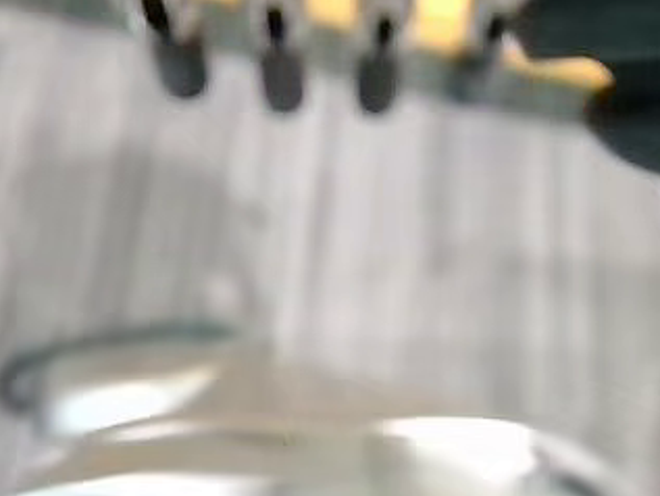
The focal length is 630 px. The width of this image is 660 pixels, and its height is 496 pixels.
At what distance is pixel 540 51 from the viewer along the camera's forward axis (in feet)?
0.244

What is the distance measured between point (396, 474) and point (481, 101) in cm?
49.8

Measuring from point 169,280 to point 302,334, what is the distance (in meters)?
0.118

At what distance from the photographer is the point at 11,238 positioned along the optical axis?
482mm

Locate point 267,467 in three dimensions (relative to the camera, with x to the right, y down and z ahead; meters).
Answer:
(-0.020, 0.070, 0.201)

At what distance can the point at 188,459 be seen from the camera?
0.202 metres

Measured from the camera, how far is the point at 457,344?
0.556 metres

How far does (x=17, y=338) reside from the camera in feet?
1.531

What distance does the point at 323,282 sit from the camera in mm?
540

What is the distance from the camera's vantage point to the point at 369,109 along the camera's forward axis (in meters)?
0.177

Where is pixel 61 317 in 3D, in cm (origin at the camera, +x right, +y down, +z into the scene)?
(-20.9, 5.5, 47.8)

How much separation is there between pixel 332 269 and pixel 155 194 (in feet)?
0.535

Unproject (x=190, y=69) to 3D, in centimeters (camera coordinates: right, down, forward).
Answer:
(-3.5, -4.4, 15.4)

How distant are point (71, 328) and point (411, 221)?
0.988ft

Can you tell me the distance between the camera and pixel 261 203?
54.3cm

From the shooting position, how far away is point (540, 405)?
0.561 metres
